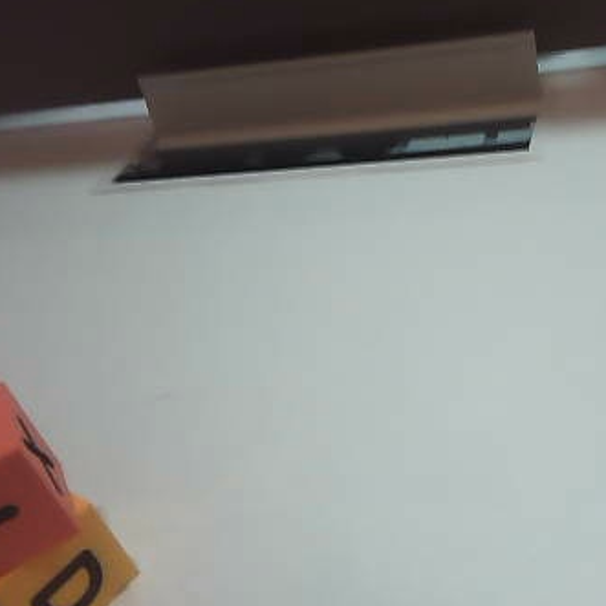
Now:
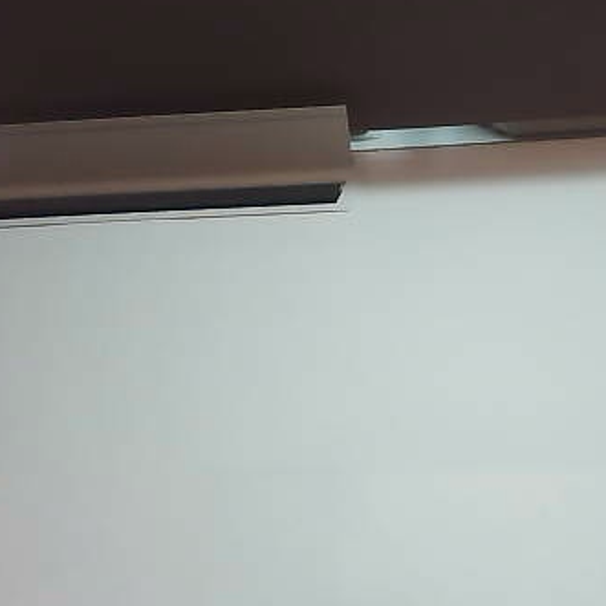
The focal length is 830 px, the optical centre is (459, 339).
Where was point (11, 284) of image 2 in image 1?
[226, 254]
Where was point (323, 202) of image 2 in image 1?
[512, 148]
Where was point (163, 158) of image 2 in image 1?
[348, 97]
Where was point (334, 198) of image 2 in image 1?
[524, 142]
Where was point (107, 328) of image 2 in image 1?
[320, 310]
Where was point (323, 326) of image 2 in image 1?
[530, 312]
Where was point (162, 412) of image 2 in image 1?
[385, 415]
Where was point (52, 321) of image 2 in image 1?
[269, 300]
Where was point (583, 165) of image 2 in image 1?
out of view
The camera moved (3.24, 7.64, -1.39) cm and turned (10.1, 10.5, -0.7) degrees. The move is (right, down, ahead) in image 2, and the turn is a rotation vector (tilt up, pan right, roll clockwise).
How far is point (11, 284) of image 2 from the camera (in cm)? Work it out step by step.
In image 1: (226, 254)
Lens distortion: small
With the camera's turn undone = (226, 254) rotated by (-10.1, -10.5, 0.7) degrees = (52, 396)
Shift in y = 396 - 284 = 112 px
Pixels from centre = 396 - 339 = 57 px
Depth = (focal length * move down - pixels from centre * move ahead) / shift = (830 * 7.64 - 57 * (-1.39)) / 112 = (6341.2 - (-79.23)) / 112 = 6420.43 / 112 = 57.3 cm
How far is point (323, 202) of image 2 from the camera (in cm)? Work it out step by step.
In image 1: (512, 148)
Lens distortion: small
With the camera's turn undone = (512, 148) rotated by (-10.1, -10.5, 0.7) degrees = (361, 297)
Shift in y = 297 - 202 = 95 px
Pixels from centre = 297 - 339 = -42 px
Depth = (focal length * move down - pixels from centre * move ahead) / shift = (830 * 7.64 - (-42) * (-1.39)) / 95 = (6341.2 - 58.38) / 95 = 6282.82 / 95 = 66.1 cm
